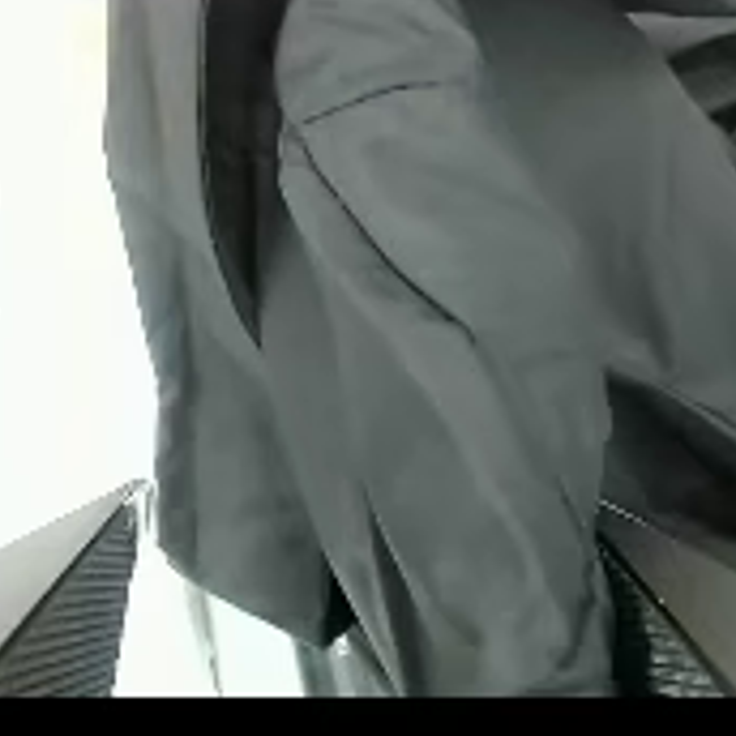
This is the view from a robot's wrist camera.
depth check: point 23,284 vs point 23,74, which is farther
point 23,74

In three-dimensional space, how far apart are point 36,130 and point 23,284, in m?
0.132 m

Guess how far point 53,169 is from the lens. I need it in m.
0.636 m

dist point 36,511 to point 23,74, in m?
0.351 m

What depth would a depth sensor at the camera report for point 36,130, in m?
0.663 m

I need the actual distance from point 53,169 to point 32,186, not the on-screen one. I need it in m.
0.018 m

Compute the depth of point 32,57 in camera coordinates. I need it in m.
0.699 m

